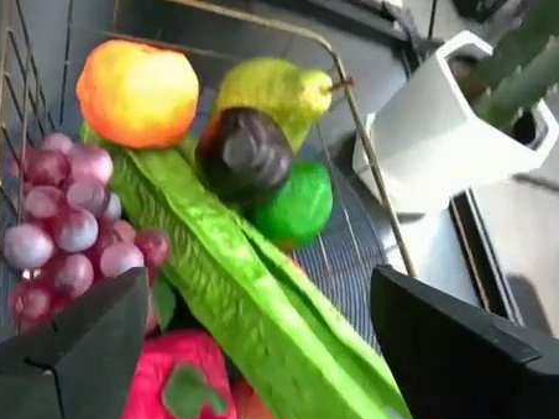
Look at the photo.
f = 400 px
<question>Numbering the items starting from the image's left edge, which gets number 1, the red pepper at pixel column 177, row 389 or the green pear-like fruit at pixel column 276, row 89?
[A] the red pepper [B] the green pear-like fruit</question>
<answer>A</answer>
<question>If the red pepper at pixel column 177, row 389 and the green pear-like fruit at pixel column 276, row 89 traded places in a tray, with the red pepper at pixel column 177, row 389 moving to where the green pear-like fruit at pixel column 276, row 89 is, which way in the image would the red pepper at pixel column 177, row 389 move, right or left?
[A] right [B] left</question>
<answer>A</answer>
